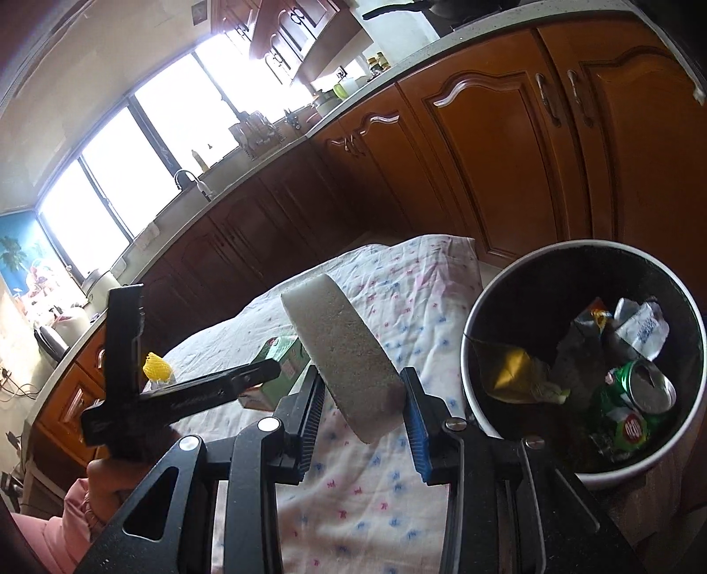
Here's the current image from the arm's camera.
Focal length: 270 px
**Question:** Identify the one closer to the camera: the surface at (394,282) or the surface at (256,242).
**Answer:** The surface at (394,282)

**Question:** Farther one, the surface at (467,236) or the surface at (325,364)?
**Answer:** The surface at (467,236)

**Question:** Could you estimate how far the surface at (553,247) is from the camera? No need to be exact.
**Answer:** Roughly 190mm

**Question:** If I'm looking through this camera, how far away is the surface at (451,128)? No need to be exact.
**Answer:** Roughly 563mm

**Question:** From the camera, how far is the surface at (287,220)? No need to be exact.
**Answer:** Roughly 1431mm

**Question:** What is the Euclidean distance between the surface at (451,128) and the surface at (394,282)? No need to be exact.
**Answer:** Roughly 524mm

